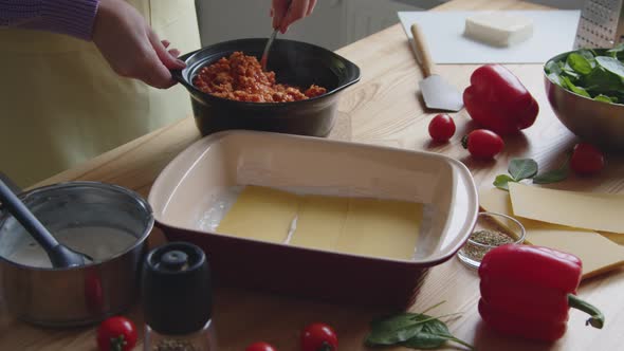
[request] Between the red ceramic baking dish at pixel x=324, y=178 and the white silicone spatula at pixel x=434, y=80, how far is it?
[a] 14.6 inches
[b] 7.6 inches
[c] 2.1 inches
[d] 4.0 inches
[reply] a
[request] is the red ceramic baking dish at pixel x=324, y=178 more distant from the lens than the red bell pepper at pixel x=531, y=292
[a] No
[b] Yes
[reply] b
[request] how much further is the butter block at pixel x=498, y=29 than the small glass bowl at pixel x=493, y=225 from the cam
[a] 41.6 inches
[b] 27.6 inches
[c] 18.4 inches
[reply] c
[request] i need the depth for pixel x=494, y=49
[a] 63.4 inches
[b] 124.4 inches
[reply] a
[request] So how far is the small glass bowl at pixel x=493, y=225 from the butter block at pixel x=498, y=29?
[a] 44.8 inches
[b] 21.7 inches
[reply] b
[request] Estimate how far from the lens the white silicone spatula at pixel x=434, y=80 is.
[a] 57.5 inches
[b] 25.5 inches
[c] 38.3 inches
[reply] a
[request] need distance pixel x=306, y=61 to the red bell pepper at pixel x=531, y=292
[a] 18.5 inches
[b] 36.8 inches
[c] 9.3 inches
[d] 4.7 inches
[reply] a
